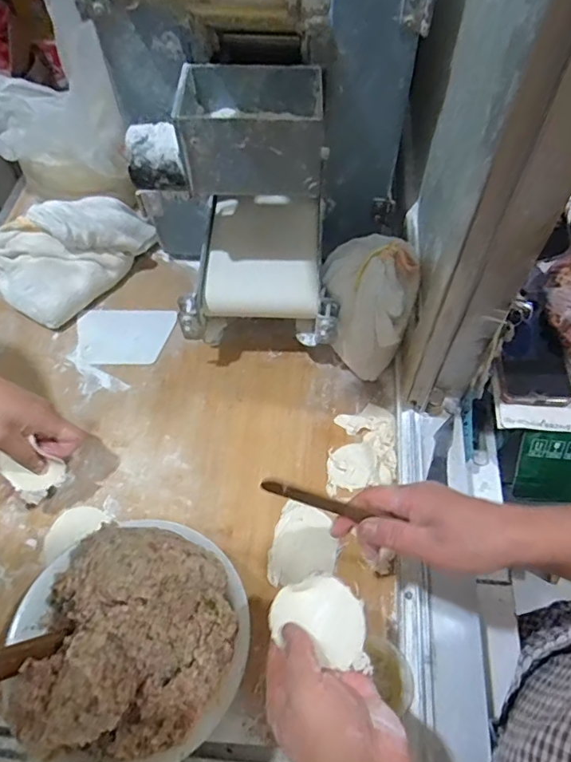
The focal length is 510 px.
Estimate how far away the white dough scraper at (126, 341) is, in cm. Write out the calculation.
Endpoints: (76, 327), (174, 327)
Physical span: about 12.6 cm
Span in pixels = 174 - 76 = 98 px
Depth = focal length * physical span / span in pixels = 510 * 12.6 / 98 = 65.6 cm
